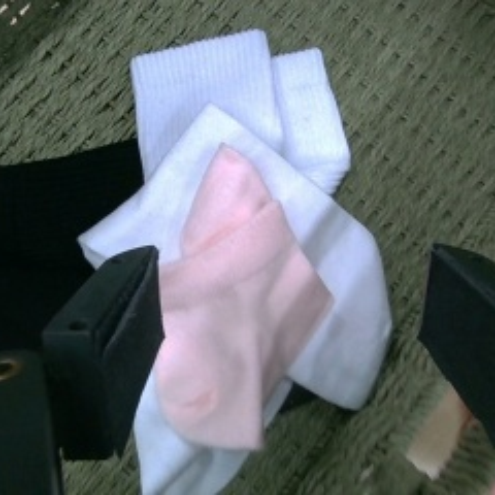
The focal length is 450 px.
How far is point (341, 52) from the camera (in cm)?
24.4
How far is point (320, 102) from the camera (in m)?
0.231
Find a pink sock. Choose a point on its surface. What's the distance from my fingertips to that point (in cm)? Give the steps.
Where the fingertips would meet: at (288, 277), depth ≈ 11.4 cm
Pink sock: at (244, 293), depth ≈ 17.5 cm
Forward = object depth − fingertip depth = 17.5 − 11.4 = 6.1 cm
Right of the fingertips ≈ -1.2 cm
Down from the fingertips ≈ 1.0 cm
Straight-line distance = √(forward² + right² + down²) = √(6.1² + (-1.2)² + 1.0²) = 6.3 cm
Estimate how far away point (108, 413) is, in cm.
7.1
